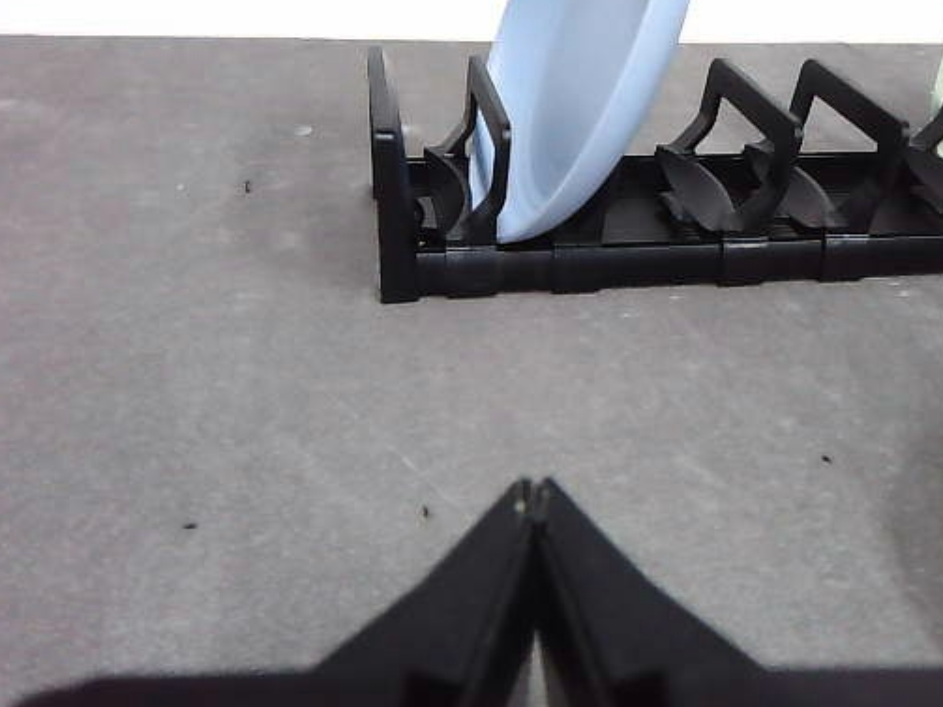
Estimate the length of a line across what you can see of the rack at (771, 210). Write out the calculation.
Actual size ≈ 11.1 cm
Edge pixels: (739, 72), (749, 284)
Size in pixels = √((749 − 739)² + (284 − 72)²) = 212 px
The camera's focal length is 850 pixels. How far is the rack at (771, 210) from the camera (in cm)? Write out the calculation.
Depth = focal length × actual size ÷ size in pixels = 850 × 11.1 ÷ 212 = 44.5 cm
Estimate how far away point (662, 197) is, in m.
0.461
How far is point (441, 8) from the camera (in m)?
0.707
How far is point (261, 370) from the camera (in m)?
0.333
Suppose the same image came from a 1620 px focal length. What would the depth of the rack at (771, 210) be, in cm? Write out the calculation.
Depth = focal length × actual size ÷ size in pixels = 1620 × 11.1 ÷ 212 = 84.8 cm
